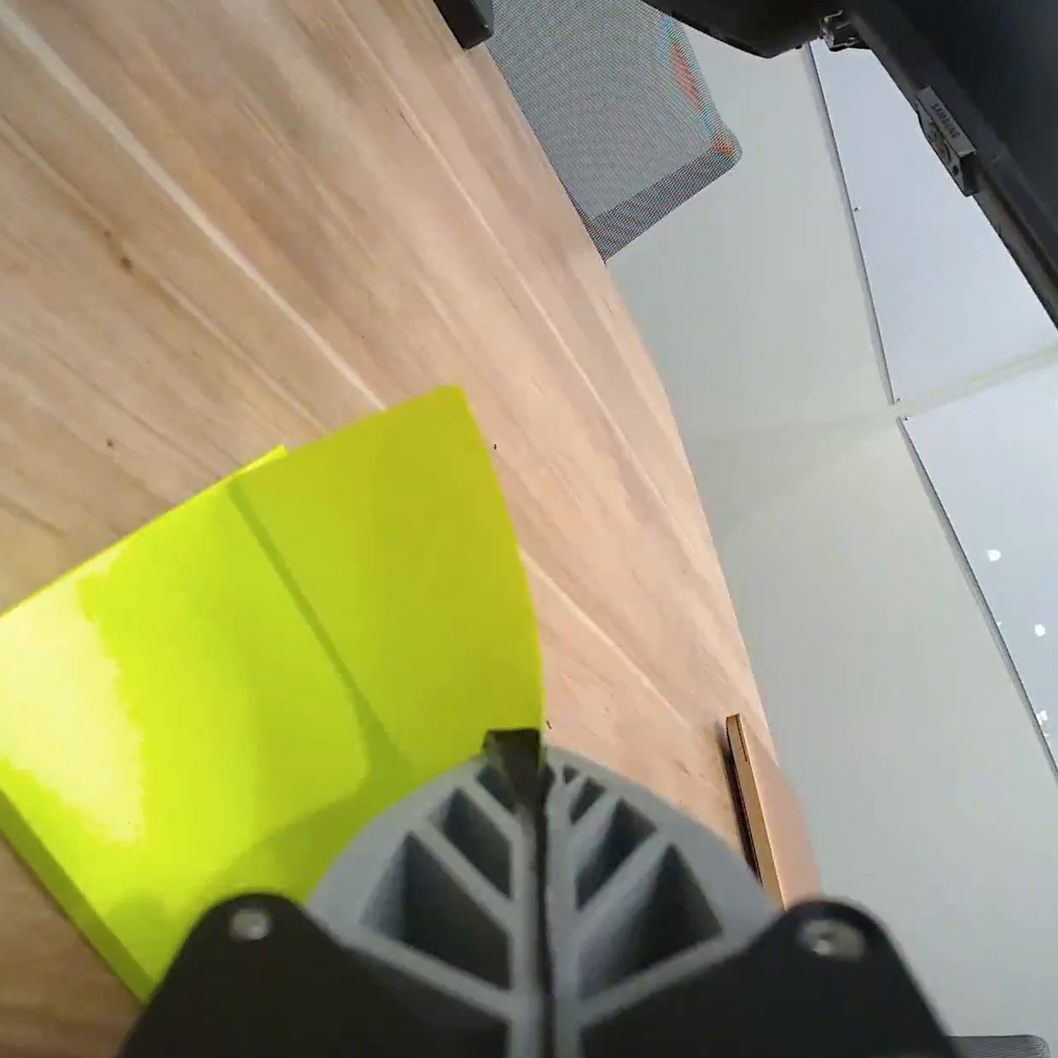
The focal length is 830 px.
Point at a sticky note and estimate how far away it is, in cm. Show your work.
Position in the image: (178, 729)
Endpoints: (12, 845), (510, 528)
Size in the image = √((510 − 12)² + (845 − 528)²) = 590 px
Real size ≈ 7.8 cm
Depth = focal length × real size ÷ size in the image = 830 × 7.8 ÷ 590 = 11.0 cm
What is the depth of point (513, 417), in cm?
33.3
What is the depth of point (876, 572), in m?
2.680
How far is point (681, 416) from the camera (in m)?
3.049
